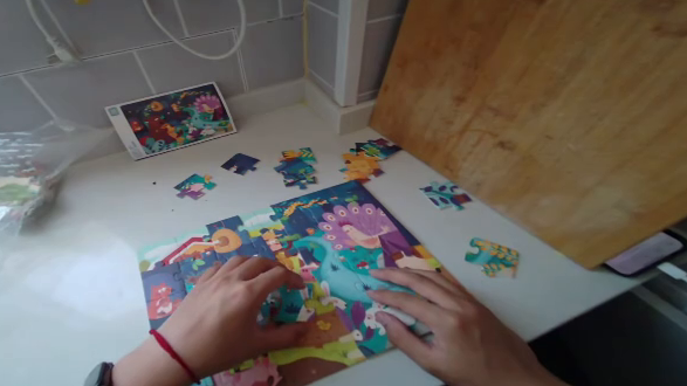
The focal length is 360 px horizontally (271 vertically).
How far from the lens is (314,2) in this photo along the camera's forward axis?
474 mm

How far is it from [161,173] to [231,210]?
0.505 ft

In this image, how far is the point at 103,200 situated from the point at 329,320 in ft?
1.210

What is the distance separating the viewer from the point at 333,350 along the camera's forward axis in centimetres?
38.6

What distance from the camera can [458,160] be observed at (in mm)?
515

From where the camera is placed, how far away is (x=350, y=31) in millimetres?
441

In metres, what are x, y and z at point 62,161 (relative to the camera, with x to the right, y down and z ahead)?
(-0.421, -0.055, 0.472)

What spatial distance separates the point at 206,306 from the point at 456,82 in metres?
0.409

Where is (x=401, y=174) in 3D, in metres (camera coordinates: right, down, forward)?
(0.078, -0.039, 0.549)

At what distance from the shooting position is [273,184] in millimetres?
523

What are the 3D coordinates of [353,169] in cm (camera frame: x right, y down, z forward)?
(1.2, -4.7, 55.0)

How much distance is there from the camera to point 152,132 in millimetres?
522

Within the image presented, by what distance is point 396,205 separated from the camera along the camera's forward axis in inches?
20.02

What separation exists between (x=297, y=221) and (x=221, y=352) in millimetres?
213

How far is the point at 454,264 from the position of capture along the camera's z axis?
0.460 metres

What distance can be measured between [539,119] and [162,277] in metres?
0.459

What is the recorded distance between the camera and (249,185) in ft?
1.704
